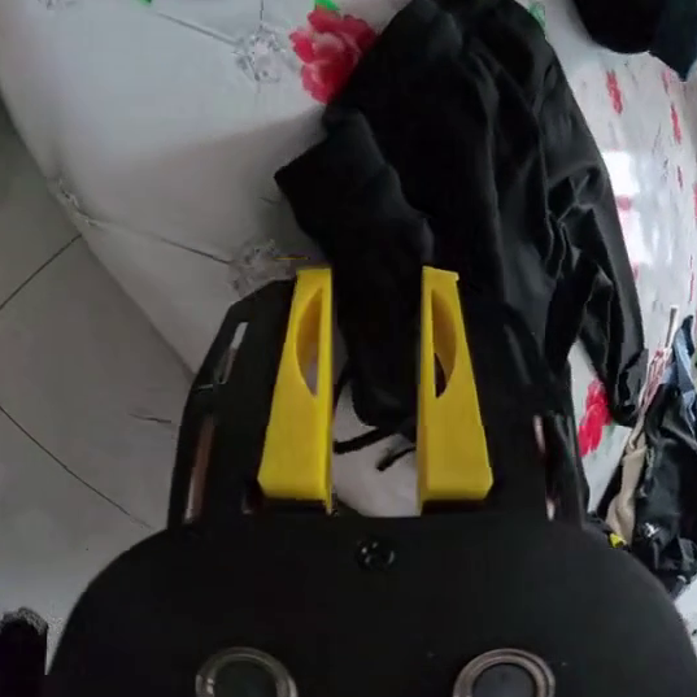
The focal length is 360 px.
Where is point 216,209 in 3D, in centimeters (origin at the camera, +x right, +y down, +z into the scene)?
(-6.8, -6.7, 16.8)

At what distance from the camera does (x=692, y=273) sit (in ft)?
3.501

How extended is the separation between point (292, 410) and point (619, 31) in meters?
0.633

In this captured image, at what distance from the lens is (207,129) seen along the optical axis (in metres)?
0.153

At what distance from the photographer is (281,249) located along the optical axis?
0.190 metres

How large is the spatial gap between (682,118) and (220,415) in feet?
5.236

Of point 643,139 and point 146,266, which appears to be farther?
point 643,139

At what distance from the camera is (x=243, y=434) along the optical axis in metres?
0.076

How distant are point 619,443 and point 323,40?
0.963 metres

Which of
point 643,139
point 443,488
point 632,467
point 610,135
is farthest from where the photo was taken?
point 632,467

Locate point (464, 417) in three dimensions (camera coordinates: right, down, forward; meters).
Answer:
(0.024, 0.015, 0.076)

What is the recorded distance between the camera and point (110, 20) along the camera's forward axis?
0.109m

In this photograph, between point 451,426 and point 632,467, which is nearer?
point 451,426

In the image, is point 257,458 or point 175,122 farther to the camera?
point 175,122

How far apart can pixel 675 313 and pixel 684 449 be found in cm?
43.1

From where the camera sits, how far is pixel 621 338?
1.466 ft

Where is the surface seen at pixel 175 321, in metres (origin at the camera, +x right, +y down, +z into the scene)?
(-0.093, -0.011, 0.186)

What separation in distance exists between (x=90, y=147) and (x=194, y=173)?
0.055 m

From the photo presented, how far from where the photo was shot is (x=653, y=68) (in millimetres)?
548

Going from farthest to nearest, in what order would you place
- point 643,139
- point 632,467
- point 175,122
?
point 632,467 → point 643,139 → point 175,122

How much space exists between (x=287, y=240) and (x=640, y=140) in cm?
77.9

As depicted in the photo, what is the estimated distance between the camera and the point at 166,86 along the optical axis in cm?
13.6

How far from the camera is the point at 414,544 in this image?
0.179 feet
